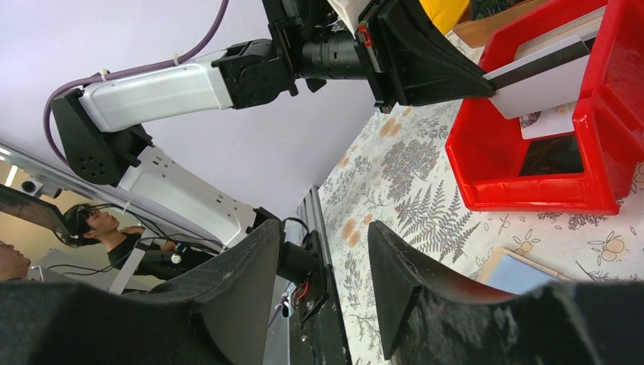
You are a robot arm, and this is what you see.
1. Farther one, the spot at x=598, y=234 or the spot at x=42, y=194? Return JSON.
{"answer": "spot at x=42, y=194"}
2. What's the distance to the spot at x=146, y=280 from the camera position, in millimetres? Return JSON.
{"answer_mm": 1486}
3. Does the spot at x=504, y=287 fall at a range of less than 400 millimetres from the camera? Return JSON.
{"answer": true}
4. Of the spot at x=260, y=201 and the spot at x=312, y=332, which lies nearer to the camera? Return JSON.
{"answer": "spot at x=312, y=332"}
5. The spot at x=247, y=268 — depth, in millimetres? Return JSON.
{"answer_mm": 89}
